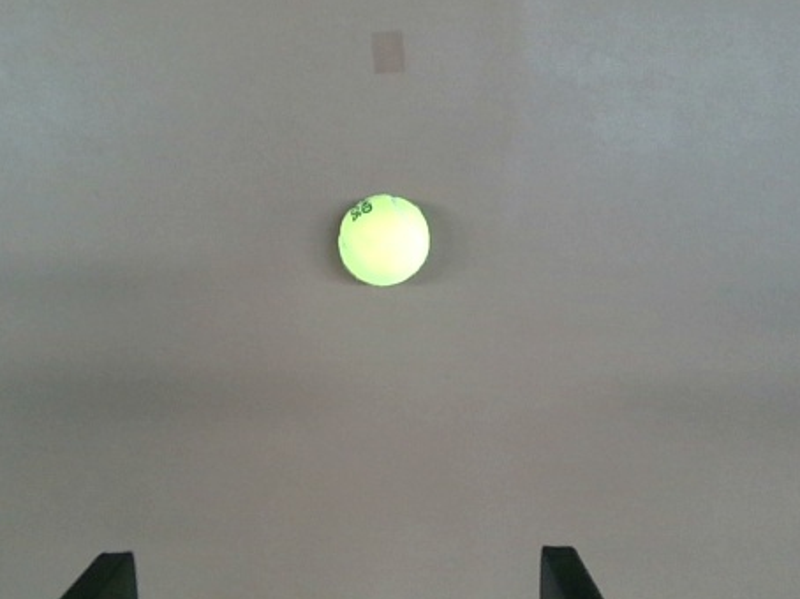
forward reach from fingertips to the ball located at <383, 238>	13 in
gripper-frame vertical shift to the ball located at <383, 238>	3 in up
